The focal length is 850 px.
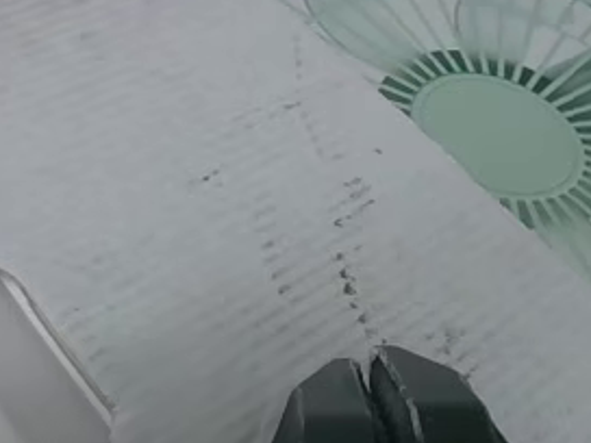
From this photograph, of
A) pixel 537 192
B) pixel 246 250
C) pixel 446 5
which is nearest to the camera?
pixel 246 250

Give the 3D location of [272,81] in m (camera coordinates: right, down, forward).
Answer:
(-0.004, -0.023, 0.146)

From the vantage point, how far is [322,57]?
0.494 feet

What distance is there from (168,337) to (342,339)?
22mm

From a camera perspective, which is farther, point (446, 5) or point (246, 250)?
point (446, 5)

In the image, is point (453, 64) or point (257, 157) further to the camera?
point (453, 64)

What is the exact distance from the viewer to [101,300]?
104mm

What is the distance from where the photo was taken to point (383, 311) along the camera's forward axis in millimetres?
112

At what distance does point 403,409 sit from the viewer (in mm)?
76

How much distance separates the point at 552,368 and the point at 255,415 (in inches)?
1.59

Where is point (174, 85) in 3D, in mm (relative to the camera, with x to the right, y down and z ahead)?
(-20, -22, 142)

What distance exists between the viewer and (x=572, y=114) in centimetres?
15.6

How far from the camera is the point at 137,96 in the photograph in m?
0.137

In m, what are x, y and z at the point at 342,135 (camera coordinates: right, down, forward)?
(0.007, -0.013, 0.135)

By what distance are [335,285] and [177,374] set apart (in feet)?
0.083

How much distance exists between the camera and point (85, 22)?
0.150m

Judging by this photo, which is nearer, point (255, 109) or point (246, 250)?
point (246, 250)

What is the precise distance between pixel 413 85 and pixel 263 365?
6.9cm

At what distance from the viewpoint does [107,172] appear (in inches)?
4.68

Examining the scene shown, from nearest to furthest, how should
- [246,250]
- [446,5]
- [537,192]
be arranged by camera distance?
[246,250] < [537,192] < [446,5]

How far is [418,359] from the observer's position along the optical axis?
0.094 metres

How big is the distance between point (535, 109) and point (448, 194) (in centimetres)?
3.7
